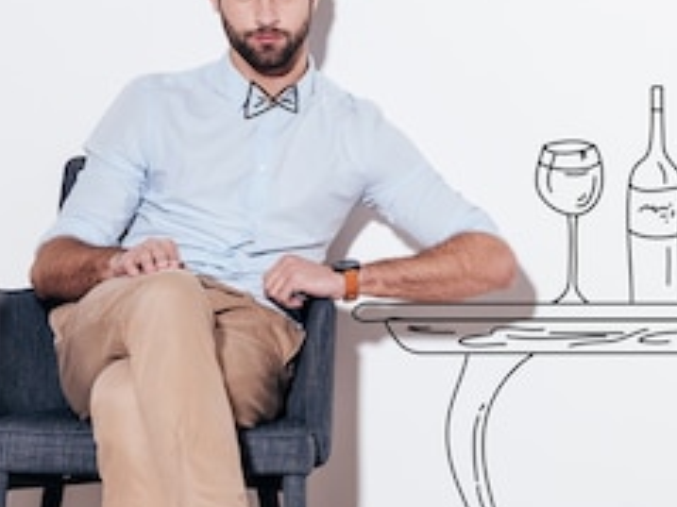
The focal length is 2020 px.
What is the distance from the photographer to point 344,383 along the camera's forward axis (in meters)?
3.73

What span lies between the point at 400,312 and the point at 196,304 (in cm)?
87

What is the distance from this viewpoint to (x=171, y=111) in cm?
343

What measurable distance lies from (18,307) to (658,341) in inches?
46.0

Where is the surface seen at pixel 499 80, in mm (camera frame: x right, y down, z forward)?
(296, -317, 3708)

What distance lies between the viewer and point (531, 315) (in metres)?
3.65

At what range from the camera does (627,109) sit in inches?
146

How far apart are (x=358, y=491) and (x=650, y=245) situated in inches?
27.8

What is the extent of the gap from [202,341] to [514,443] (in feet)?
3.40

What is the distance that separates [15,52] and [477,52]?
840 millimetres

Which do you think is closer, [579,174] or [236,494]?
[236,494]

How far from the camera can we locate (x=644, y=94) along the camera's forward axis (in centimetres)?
371

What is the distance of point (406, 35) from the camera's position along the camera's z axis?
3.70 metres

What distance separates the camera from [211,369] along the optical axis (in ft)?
9.29

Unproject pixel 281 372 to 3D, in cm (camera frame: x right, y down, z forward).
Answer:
(-9, 19, 321)

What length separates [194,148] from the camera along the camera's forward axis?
3404 millimetres

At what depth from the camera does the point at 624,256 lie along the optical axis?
372 cm

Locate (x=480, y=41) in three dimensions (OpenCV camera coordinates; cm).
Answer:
(26, -39, 371)

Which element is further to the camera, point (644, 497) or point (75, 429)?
point (644, 497)

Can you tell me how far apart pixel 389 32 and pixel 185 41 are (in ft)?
1.22
